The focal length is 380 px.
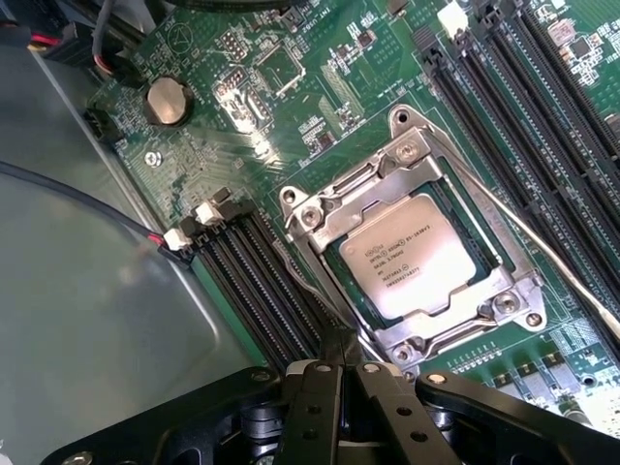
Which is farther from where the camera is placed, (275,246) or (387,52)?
(275,246)

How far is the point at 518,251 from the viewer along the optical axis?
143 millimetres

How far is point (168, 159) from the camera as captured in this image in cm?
17.9

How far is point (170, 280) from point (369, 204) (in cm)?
9.8

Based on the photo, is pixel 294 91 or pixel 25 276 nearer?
pixel 25 276

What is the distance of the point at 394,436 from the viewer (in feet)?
0.243

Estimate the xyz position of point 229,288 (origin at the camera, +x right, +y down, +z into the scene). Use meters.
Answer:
(-0.038, 0.024, 0.179)

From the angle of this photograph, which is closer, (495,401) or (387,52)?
(495,401)

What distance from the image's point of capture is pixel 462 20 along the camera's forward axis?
121mm

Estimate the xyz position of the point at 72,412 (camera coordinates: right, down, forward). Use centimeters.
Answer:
(-7.0, 5.2, 11.2)

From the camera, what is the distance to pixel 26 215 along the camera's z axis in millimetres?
133

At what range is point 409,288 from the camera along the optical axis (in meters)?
0.152

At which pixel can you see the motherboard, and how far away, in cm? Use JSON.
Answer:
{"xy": [242, 126], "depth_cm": 16.6}

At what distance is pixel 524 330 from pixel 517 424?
0.080 meters

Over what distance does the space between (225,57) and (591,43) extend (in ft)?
0.447

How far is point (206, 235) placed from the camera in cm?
16.5

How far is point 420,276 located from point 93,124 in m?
0.163

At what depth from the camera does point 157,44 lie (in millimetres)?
170
